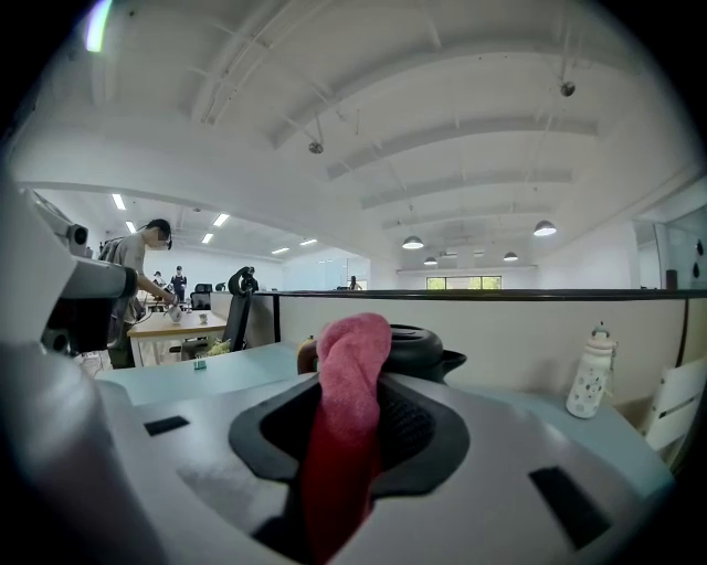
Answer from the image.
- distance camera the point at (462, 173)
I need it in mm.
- I'd estimate 2857 millimetres.
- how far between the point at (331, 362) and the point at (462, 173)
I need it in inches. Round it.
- Estimated: 177 inches.
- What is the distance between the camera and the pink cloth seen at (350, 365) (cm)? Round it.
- It's 8 centimetres away.
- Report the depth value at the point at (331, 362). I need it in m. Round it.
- It's about 0.09 metres away.
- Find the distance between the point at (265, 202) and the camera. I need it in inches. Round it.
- I'd say 88 inches.
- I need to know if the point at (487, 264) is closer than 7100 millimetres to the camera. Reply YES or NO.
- YES
